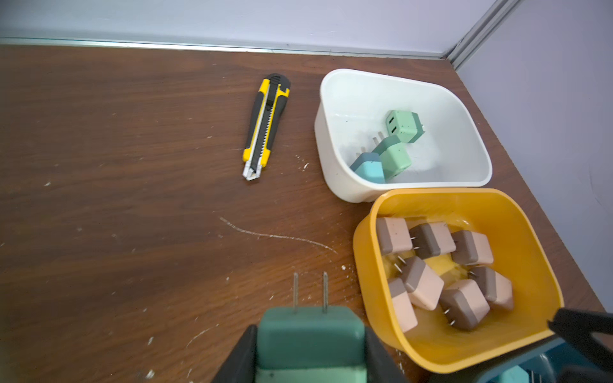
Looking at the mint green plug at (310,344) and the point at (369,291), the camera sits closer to the mint green plug at (310,344).
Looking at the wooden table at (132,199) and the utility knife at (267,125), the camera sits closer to the wooden table.
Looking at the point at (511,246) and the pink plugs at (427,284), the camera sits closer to the pink plugs at (427,284).
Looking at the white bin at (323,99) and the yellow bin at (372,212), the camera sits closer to the yellow bin.
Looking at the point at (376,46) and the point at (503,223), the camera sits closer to the point at (503,223).
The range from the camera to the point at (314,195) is 28.0cm.
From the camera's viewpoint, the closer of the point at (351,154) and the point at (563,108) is the point at (351,154).
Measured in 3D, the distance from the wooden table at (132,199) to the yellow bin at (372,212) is 24.5cm.
